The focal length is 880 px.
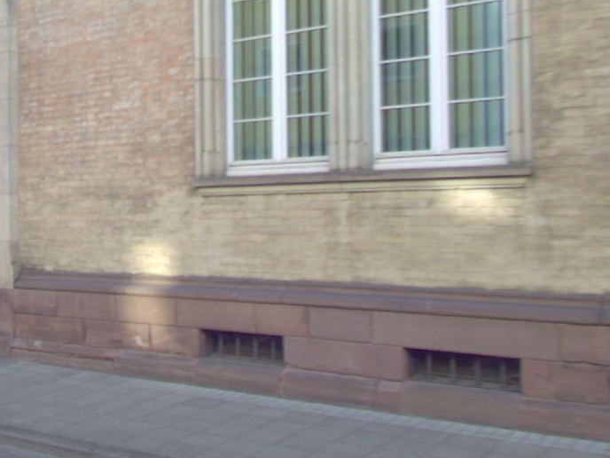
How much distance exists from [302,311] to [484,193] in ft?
5.48

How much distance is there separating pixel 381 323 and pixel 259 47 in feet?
9.41

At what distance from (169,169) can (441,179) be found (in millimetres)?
2477

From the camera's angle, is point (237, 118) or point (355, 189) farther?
point (237, 118)

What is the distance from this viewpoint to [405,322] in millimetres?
7049

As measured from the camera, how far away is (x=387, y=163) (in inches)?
279

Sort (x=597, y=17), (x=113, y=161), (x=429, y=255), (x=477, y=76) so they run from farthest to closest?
(x=113, y=161), (x=477, y=76), (x=429, y=255), (x=597, y=17)

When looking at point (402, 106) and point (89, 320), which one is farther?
point (89, 320)

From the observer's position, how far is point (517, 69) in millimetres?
6710

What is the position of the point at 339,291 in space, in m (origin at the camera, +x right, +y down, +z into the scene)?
(0.24, 0.48, 7.24)

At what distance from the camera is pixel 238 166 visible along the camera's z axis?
26.0 feet

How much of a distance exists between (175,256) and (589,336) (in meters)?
3.42

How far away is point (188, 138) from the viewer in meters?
7.97

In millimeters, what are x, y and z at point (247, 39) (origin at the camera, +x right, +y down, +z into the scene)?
(-540, -1738, 8423)

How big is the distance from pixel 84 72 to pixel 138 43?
0.76 metres

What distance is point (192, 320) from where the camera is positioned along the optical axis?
791cm

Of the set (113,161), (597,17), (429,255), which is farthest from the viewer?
(113,161)

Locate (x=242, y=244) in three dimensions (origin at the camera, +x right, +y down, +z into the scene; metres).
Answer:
(-0.54, 0.13, 7.73)

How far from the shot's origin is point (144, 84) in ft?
26.9

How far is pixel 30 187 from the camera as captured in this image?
8.93m

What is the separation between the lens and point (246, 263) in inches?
304

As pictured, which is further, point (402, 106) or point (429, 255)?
point (402, 106)

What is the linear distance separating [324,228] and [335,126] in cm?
80
